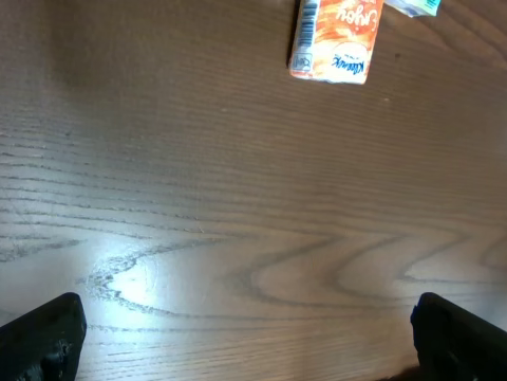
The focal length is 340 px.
Question: Is the orange box @ (338, 22) inside 13 cm of the manipulator's finger tips?
[A] No
[B] Yes
Answer: A

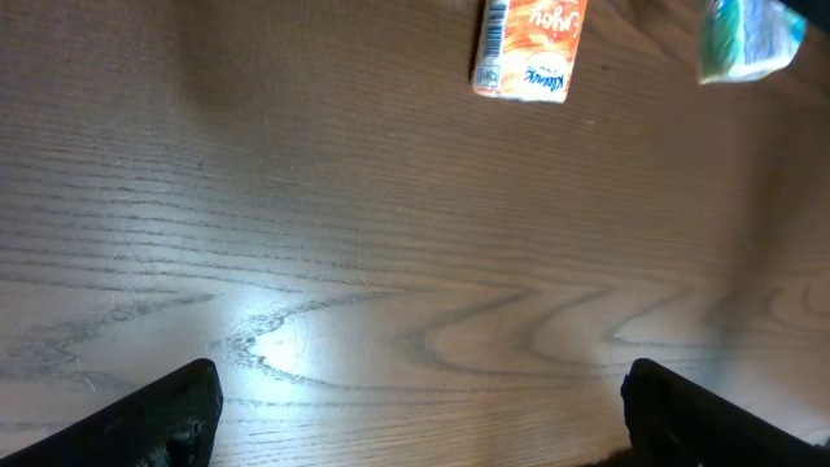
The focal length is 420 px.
Question: Is the orange box @ (532, 27) inside 9 cm of the manipulator's finger tips?
[A] No
[B] Yes
Answer: A

